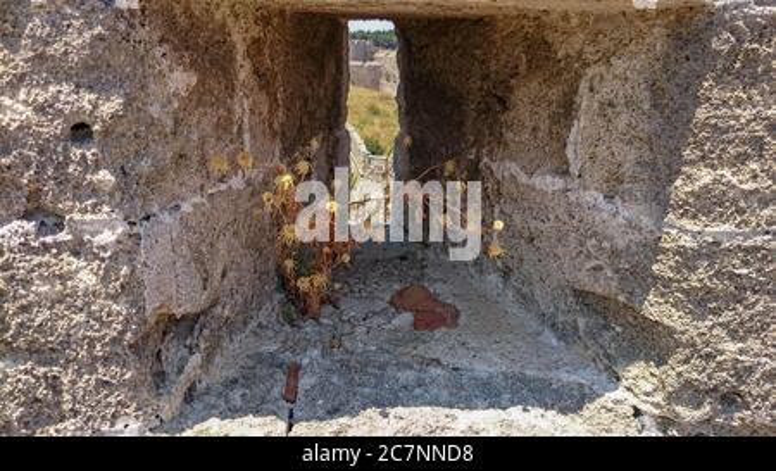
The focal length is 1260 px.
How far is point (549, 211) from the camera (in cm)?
263.2
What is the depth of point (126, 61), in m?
2.442
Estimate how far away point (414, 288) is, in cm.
276.5
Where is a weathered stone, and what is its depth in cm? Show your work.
Position in the image: (426, 309)
Endpoints: (395, 294), (457, 325)
Size in pixels = √((457 - 395)² + (325 - 294)²) = 69 px
Actual size ≈ 15.0 cm
Distance = focal length × actual size / size in pixels = 1260 × 15.0 / 69 = 273.9 cm
